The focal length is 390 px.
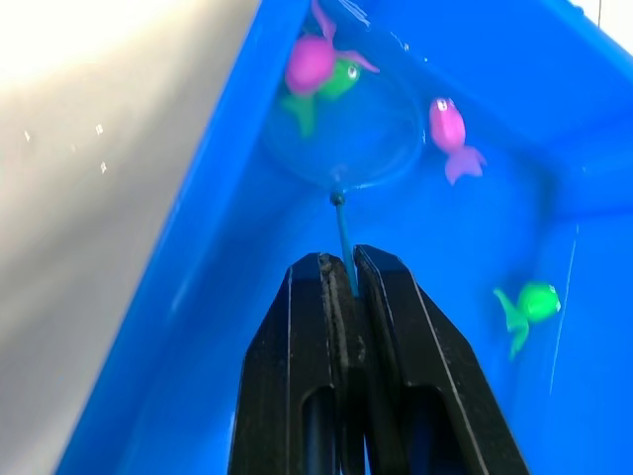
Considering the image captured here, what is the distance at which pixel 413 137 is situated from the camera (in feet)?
0.58

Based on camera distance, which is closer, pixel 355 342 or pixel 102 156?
pixel 355 342

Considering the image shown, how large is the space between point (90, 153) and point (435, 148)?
149 millimetres

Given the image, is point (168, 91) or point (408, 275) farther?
point (168, 91)

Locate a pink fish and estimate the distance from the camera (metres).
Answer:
(315, 60), 0.149 metres

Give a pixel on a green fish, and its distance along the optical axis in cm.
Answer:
(337, 85), 16.0 cm

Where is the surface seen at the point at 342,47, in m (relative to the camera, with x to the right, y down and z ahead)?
(0.011, -0.079, 0.163)

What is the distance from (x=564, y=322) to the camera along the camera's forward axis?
19.5cm

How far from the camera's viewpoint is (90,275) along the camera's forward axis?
13.7 centimetres

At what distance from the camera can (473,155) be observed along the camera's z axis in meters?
0.20

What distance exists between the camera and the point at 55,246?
0.14 m

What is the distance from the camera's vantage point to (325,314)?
66mm

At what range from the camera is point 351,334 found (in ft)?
0.21

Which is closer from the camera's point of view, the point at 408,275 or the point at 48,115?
the point at 408,275

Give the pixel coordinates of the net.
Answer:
(347, 139)

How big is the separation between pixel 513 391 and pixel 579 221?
10.0 cm

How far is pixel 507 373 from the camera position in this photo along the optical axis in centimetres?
19.1

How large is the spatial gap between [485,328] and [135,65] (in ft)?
0.64

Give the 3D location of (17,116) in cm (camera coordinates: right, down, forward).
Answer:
(-10.6, -4.2, 13.6)

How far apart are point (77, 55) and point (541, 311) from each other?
23.7 cm
